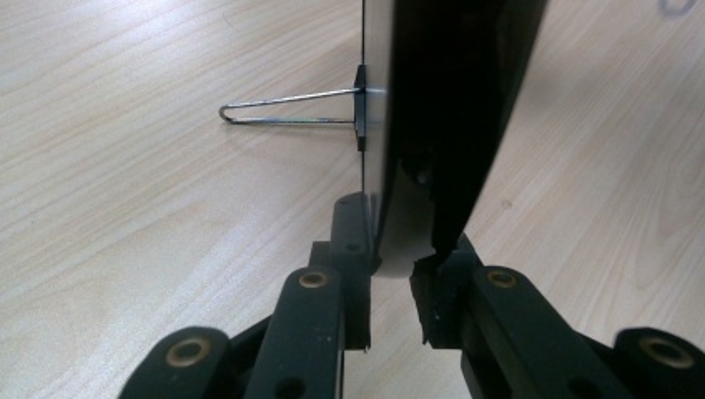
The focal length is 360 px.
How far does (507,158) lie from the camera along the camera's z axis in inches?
8.46

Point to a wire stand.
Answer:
(285, 112)

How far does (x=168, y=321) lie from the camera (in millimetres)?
145

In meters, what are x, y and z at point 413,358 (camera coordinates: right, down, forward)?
(0.026, 0.069, 0.157)

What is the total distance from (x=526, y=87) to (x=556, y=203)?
87 mm

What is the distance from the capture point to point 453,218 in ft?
0.197

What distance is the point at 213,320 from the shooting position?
0.487 feet

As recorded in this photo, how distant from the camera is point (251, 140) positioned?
0.614 ft

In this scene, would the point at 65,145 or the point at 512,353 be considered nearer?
the point at 512,353

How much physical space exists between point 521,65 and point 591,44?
1.024 feet

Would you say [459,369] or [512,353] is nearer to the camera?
[512,353]

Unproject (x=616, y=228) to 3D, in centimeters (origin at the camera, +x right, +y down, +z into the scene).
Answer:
(15.3, 1.7, 20.8)

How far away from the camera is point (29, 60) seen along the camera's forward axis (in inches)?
7.16

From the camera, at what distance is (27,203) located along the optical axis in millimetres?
153

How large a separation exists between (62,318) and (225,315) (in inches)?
2.38

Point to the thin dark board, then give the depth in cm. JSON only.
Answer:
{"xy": [441, 100], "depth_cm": 4.4}

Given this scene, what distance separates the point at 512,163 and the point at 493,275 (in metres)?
0.159

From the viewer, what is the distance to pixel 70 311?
0.140m

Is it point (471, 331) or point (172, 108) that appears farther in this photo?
point (172, 108)
